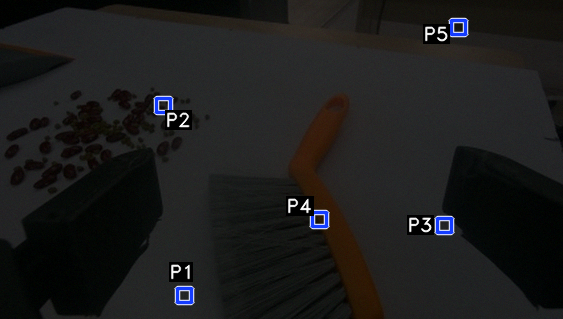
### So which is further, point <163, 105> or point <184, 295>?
Point <163, 105>.

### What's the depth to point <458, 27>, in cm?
Around 127.1 centimeters.

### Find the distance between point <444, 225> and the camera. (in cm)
Around 18.5 centimeters.

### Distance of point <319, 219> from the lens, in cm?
Around 17.9 centimeters.

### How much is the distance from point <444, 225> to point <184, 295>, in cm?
Around 16.5 centimeters.

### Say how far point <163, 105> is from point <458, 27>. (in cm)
Around 143.1 centimeters.

